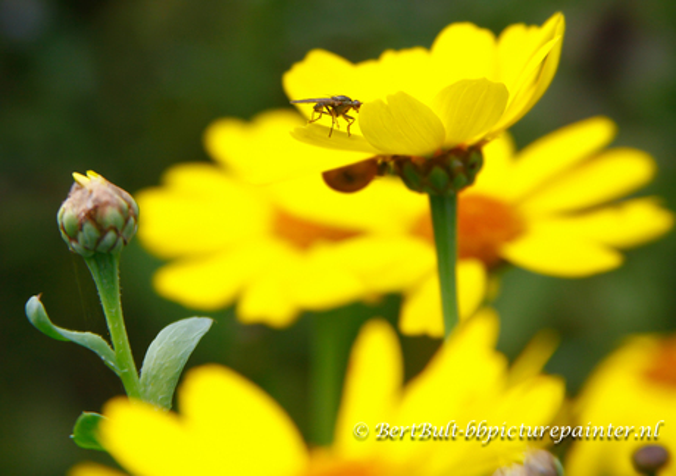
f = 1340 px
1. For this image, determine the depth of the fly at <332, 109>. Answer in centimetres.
15.8 centimetres
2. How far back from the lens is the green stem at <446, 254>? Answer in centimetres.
14.9 centimetres
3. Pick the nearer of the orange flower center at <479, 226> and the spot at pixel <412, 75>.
the spot at pixel <412, 75>
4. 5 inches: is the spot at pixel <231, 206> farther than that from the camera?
yes
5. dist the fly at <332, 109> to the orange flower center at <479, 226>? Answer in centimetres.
5.2 centimetres
